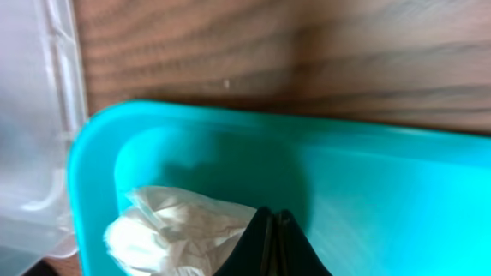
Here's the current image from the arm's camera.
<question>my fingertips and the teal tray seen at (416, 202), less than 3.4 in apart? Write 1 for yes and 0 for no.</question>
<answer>1</answer>
